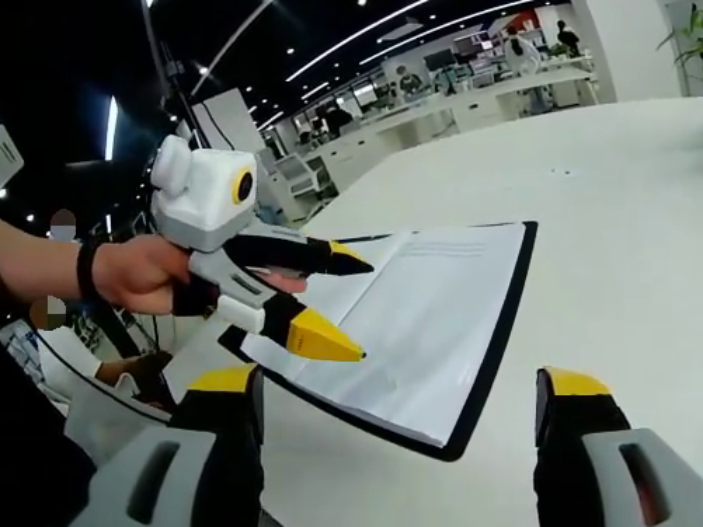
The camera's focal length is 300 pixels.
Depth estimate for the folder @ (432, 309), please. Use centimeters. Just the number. 30.7
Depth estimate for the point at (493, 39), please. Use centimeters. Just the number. 342.9
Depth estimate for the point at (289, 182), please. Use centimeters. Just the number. 352.1
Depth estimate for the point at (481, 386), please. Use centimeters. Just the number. 20.8
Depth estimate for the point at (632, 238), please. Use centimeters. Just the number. 21.9
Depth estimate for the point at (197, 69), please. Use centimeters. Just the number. 315.2
